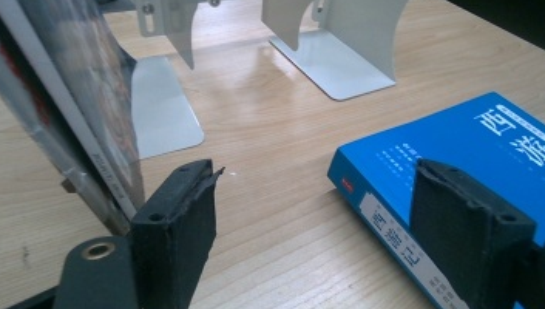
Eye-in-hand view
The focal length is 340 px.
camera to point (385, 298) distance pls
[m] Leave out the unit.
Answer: 0.196
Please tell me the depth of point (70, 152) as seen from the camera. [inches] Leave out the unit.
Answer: 5.6
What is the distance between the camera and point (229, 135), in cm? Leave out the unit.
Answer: 28.1
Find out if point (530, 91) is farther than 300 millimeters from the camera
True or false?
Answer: true
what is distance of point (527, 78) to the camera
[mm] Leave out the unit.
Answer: 409
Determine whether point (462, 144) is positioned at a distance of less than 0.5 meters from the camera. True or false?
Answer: true
